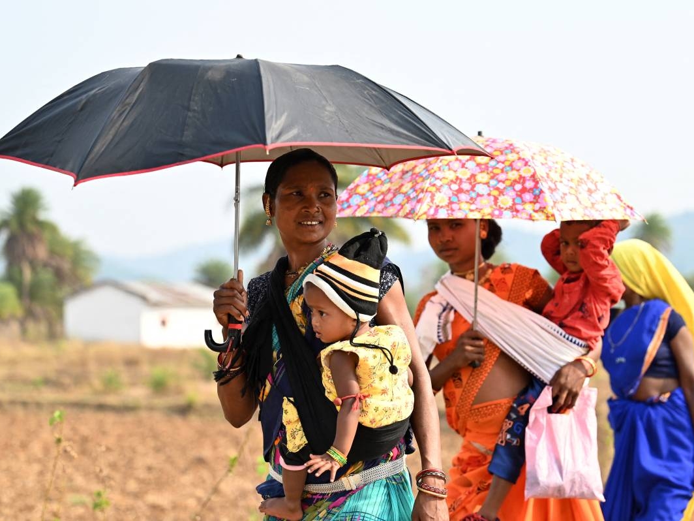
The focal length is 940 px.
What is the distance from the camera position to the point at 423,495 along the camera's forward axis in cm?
282

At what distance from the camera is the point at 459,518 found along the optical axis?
4.16 metres

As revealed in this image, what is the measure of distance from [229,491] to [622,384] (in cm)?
695

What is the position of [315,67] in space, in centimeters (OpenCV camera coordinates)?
(-10, -58, 284)

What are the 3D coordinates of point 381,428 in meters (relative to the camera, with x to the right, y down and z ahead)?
(0.10, 0.49, 2.74)

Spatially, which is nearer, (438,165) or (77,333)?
(438,165)

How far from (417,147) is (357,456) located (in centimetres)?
93

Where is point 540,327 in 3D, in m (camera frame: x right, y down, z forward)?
(0.81, 0.28, 3.93)

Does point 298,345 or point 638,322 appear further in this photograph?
point 638,322

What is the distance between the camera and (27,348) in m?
35.8

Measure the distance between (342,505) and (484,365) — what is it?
1461 millimetres

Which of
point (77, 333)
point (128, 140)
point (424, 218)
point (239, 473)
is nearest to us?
point (128, 140)

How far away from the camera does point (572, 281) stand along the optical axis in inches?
159

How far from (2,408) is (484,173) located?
1674 centimetres

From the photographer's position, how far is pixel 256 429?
50.9ft

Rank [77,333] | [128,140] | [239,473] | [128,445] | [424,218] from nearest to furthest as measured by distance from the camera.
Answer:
[128,140] < [424,218] < [239,473] < [128,445] < [77,333]

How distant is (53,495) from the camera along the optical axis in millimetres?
10411

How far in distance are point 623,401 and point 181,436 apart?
460 inches

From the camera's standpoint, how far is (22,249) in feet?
205

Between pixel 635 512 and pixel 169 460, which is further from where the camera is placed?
pixel 169 460

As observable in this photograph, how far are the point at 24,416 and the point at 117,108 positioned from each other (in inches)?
617

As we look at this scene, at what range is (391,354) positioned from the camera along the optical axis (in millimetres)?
2743

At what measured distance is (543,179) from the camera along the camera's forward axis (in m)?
3.79
